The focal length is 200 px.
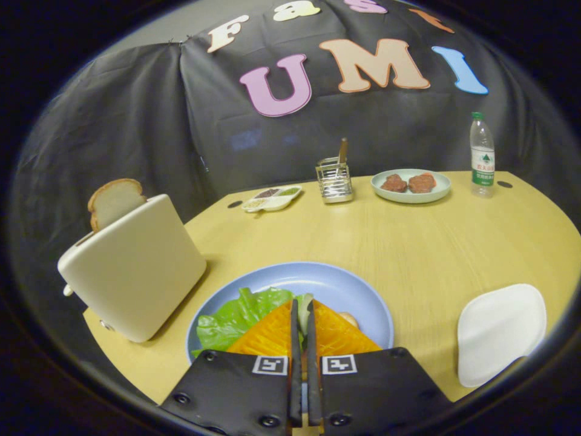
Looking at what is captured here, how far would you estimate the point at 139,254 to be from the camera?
7.75 inches

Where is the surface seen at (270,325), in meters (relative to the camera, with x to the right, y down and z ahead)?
(-0.013, 0.075, 0.105)

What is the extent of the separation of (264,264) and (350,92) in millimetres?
741

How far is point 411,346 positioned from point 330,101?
0.834 meters

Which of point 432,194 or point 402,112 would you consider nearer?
point 432,194

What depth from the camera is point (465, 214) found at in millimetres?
279

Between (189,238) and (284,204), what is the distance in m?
0.281

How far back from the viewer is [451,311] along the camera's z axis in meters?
0.131

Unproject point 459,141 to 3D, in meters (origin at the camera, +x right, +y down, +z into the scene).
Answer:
(0.642, -0.356, 0.497)

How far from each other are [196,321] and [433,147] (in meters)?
0.875

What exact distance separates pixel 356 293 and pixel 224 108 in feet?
3.184

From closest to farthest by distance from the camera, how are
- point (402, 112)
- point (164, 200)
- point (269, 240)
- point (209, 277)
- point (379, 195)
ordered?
1. point (164, 200)
2. point (209, 277)
3. point (269, 240)
4. point (379, 195)
5. point (402, 112)

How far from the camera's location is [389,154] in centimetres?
65.8

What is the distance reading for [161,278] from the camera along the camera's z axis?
0.222 metres

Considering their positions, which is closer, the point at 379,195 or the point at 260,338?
the point at 260,338

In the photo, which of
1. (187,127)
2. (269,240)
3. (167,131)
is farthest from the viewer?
(187,127)

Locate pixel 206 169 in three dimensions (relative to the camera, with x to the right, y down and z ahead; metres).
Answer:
(-0.434, -0.283, 0.926)

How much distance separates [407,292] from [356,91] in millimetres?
768

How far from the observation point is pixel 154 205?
23.1 centimetres

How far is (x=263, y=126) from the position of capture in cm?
76.7

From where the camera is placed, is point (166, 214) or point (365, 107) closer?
point (166, 214)

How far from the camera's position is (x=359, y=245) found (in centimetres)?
29.4

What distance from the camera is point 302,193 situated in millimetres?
617
